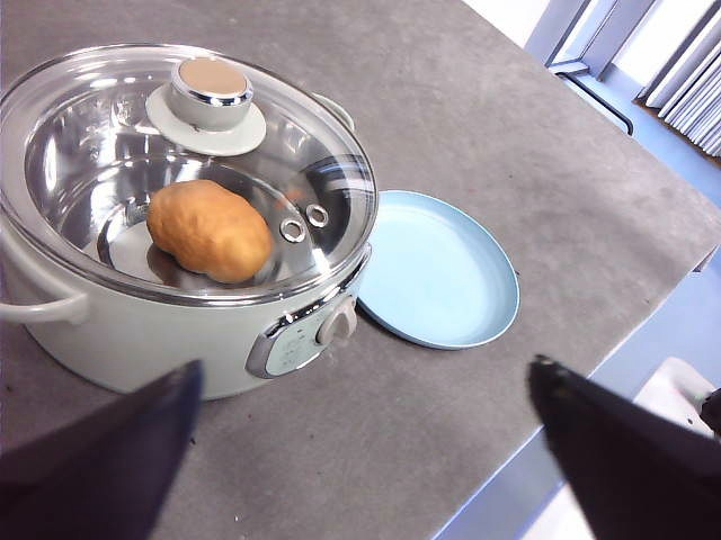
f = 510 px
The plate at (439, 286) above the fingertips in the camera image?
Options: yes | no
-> yes
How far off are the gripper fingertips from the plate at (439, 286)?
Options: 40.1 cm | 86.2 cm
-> 40.1 cm
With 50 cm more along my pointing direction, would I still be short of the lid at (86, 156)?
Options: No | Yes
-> No
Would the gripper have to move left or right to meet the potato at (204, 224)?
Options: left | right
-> left
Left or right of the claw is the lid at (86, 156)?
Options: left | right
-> left
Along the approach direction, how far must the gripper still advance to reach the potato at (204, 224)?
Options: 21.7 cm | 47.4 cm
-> 21.7 cm
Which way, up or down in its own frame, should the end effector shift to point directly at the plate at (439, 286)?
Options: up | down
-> down
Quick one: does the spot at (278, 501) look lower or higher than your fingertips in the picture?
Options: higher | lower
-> lower
